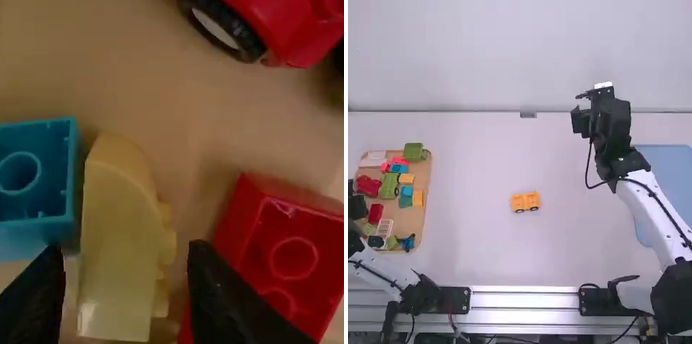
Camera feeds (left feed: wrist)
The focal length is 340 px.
Q1. the red block at (293, 248) less than 60 mm from the end effector fingertips
Write 1 for yes and 0 for no.
A1. 1

Q2. In your own frame, how far and which ways do you need to move to touch the teal block at (18, 173) in millimetres?
A2. left 30 mm, then up 23 mm, then forward 9 mm

